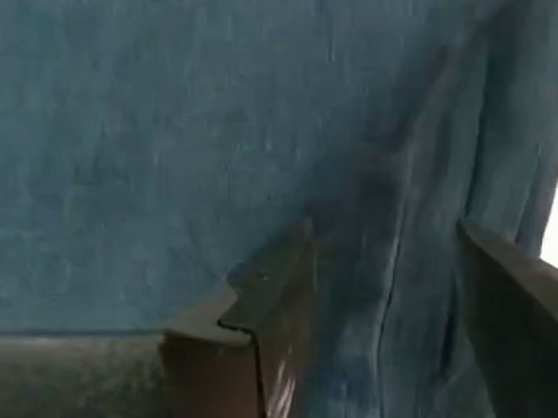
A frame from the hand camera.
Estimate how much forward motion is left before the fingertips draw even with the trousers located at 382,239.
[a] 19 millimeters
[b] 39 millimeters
[a]
